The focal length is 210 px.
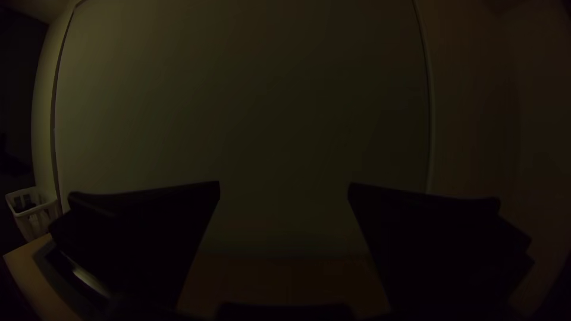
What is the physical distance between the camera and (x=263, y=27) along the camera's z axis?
221 millimetres

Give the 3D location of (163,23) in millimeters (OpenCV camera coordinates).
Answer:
(-172, -160, 220)

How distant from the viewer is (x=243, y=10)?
8.71 inches

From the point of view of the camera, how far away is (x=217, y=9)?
0.221 meters

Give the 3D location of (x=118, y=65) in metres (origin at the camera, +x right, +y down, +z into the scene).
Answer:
(-0.252, -0.107, 0.219)

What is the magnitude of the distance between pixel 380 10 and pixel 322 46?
11.3 centimetres

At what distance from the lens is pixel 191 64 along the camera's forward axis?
0.724ft

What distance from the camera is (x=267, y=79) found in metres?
0.221

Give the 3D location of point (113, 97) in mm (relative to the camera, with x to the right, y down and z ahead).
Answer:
(-252, -56, 219)

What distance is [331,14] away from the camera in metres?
0.222

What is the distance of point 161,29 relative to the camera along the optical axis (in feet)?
0.722

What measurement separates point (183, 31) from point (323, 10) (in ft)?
0.604

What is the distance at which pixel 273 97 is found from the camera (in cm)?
22.2

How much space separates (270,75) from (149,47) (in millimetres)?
181

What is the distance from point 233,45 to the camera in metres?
0.221
